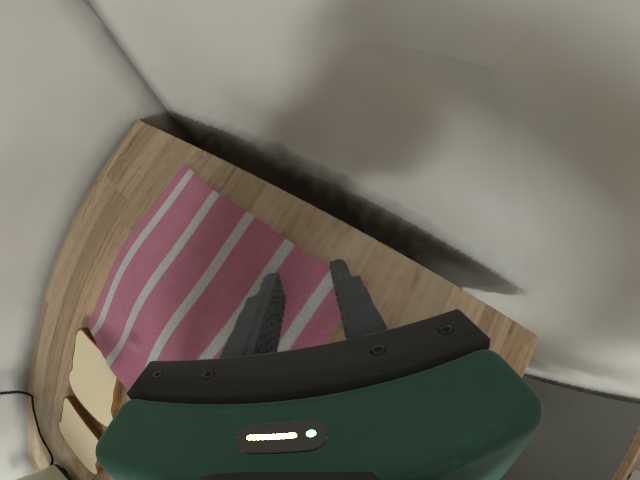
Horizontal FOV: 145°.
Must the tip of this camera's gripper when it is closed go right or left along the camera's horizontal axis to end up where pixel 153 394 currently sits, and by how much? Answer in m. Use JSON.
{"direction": "left", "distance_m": 0.040}

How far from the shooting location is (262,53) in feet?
0.479

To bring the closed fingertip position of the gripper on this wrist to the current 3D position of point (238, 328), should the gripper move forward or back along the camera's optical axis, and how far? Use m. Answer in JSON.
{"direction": "back", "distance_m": 0.073}

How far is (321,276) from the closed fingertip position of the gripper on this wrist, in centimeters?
4.1

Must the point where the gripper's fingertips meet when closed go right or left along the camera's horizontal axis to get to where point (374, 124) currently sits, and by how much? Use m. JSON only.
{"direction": "right", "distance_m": 0.048}

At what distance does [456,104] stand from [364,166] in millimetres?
119

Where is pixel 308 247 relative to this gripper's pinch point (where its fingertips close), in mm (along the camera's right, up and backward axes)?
(-1, 23, -48)

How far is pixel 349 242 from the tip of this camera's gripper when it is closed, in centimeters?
6.6

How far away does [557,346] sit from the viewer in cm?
30.7

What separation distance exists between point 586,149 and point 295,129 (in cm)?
23.0

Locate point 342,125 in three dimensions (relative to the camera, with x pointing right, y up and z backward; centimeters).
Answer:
(1.8, 9.0, -18.5)

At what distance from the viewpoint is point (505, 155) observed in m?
0.116

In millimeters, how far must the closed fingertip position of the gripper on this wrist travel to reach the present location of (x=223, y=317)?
97

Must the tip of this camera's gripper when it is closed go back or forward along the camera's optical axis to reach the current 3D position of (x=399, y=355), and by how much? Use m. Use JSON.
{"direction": "back", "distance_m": 0.124}

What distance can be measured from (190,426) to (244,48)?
0.712ft

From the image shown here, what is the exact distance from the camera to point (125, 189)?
265 millimetres

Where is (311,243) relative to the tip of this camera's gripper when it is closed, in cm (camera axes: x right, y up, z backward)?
(0.2, 2.7, -4.9)

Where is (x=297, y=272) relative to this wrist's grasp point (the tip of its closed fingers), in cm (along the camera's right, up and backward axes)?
(-1.1, 0.1, -4.2)

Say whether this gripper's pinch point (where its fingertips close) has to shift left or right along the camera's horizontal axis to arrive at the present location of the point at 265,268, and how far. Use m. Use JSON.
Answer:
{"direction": "left", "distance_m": 0.040}

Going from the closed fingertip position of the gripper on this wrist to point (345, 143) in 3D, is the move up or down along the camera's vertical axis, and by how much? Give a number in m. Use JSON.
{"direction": "up", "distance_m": 0.113}
